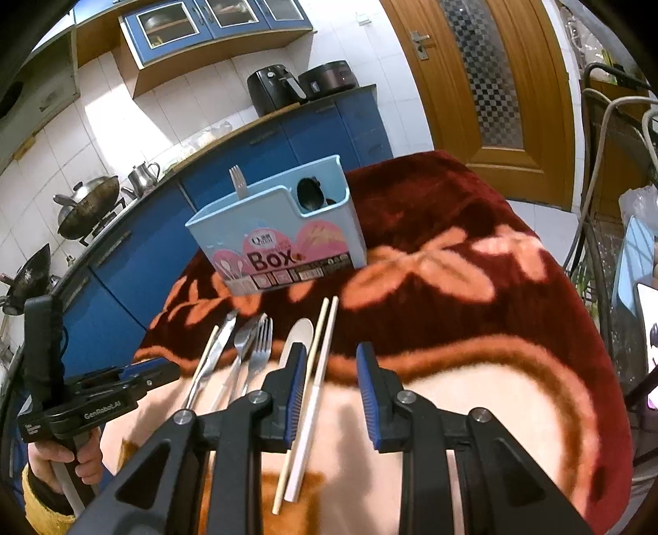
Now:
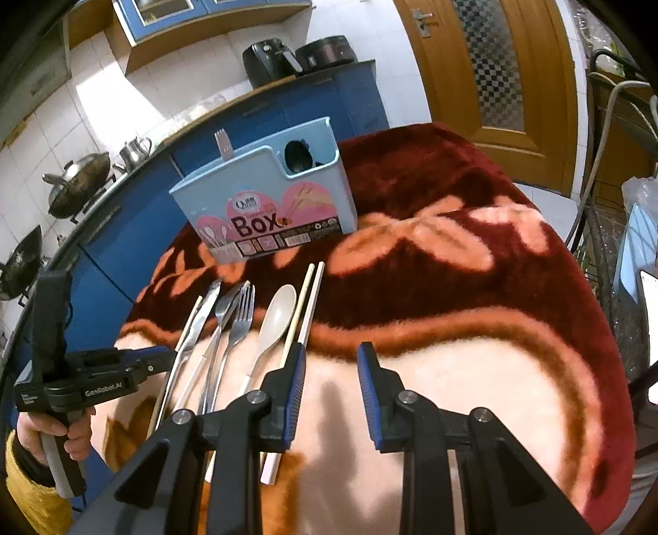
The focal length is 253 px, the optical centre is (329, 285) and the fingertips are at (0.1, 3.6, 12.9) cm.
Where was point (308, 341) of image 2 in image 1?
[326, 371]
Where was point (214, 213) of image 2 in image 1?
[230, 247]
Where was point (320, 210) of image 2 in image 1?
[333, 246]
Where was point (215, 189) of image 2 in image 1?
[231, 225]
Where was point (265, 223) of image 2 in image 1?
[280, 259]
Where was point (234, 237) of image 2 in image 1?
[250, 270]
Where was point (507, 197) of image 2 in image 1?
[507, 226]
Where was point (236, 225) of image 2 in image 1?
[252, 259]
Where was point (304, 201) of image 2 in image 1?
[317, 238]
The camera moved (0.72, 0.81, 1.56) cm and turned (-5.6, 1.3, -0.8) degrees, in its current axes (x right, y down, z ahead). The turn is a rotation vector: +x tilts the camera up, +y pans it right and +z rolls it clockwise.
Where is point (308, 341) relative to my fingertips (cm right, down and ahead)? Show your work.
Match in image 1: (326, 371)
Lens distortion: too large to triangulate
Estimated depth ≈ 17.6 cm
Right of the camera = (x − centre x) × depth ÷ focal length = (308 − 329) × 17.6 ÷ 253 = -1.5 cm
Down from the camera = (y − centre y) × depth ÷ focal length = (341 − 285) × 17.6 ÷ 253 = 3.9 cm
From the fingertips = (right, down, depth) − fingertips = (-1.5, 3.9, 17.6) − (0.1, 3.6, 12.9) = (-1.6, 0.3, 4.7) cm
Between the fingers? no
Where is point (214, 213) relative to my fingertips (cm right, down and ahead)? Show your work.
Match in image 1: (230, 247)
Lens distortion: too large to triangulate
Estimated depth ≈ 24.3 cm
Right of the camera ≈ -12.3 cm
Down from the camera ≈ -7.7 cm
From the fingertips = (right, down, depth) − fingertips = (-12.3, -7.7, 24.3) − (0.1, 3.6, 12.9) = (-12.4, -11.3, 11.4) cm
Between the fingers? no
